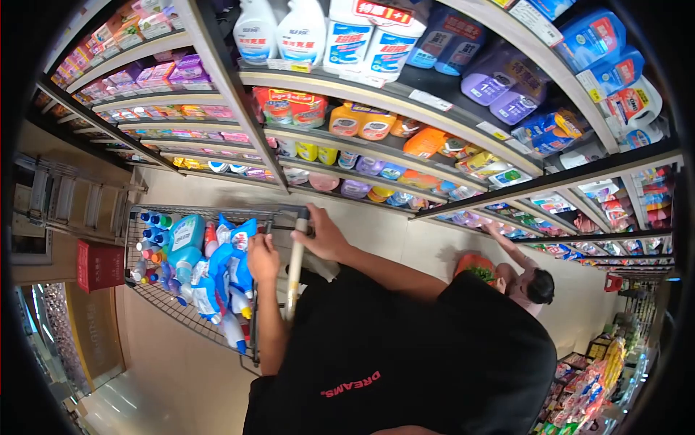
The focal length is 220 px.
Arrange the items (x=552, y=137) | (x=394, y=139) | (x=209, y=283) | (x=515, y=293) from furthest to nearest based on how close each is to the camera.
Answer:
(x=515, y=293), (x=394, y=139), (x=209, y=283), (x=552, y=137)

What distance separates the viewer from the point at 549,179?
1.844 ft

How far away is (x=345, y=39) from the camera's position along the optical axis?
0.296 meters

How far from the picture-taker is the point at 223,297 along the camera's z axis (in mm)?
572

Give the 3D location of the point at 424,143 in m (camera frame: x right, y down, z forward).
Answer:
(0.232, -0.244, 0.636)

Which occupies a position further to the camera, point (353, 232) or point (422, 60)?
point (353, 232)

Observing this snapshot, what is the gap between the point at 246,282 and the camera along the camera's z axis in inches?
26.07

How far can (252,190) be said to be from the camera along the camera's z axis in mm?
1472

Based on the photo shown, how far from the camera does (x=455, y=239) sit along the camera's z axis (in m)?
1.763

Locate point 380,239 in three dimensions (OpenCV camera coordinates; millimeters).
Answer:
(227, 122, 1625)

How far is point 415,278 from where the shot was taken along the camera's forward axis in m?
0.440

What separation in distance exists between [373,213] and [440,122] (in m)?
1.126

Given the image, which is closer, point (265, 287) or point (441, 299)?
point (441, 299)

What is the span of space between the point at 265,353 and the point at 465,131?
2.280ft

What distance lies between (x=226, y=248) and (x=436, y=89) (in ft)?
2.370

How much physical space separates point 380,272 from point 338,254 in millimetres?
104

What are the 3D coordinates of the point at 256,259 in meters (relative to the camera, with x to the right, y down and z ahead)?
(-0.225, 0.088, 0.502)

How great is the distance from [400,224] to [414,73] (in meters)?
1.211

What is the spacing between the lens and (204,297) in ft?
1.812

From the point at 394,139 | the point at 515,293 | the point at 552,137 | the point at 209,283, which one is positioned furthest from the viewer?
the point at 515,293

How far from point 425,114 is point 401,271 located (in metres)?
0.349

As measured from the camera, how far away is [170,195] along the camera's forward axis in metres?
1.393
